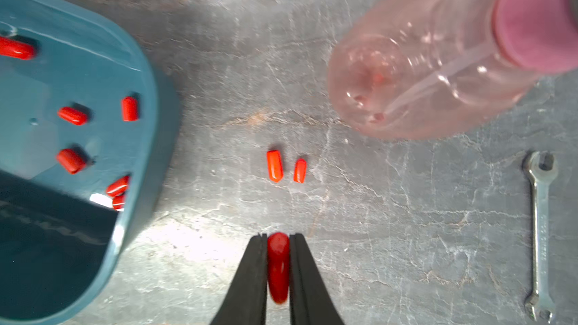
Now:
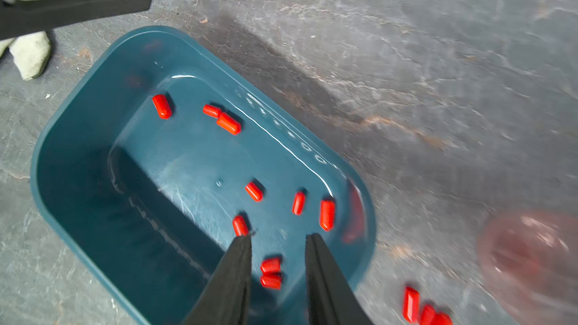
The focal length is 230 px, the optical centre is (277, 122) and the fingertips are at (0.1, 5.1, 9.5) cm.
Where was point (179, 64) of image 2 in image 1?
out of view
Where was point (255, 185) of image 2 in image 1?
[73, 109]
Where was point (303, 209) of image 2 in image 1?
[139, 114]
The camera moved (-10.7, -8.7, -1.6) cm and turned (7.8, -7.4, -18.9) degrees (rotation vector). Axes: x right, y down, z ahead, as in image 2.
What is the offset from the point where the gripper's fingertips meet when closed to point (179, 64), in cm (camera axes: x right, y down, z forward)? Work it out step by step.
Match in image 1: out of view, so can't triangulate
Estimated depth ≈ 22.7 cm
Right of the camera ≈ -9.7 cm
Down from the camera ≈ -5.3 cm
Offset = (right, down, depth) - fingertips = (-9.7, -5.3, 22.7) - (0.1, 5.1, 9.5) = (-9.8, -10.4, 13.2) cm
Between the fingers? no
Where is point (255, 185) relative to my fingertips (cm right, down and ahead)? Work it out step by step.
Match in image 1: (73, 109)
Lens distortion: small
With the camera's turn undone = (73, 109) rotated by (-7.8, 7.4, 18.9) degrees = (131, 86)
Disparity in x = 131 - 255 = -124 px
Pixels from centre = 131 - 277 = -146 px
Depth = (focal length × move right - pixels from centre × move ahead) / disparity = (230 × (-10.7) - (-146) × (-1.6)) / (-124) = (-2461 - 233.6) / (-124) = -2694.6 / (-124) = 21.7 cm
Right of the camera ≈ -2.2 cm
Down from the camera ≈ 5.6 cm
Offset = (right, down, depth) - fingertips = (-2.2, 5.6, 21.7) - (0.1, 5.1, 9.5) = (-2.3, 0.5, 12.2) cm
Between the fingers? no
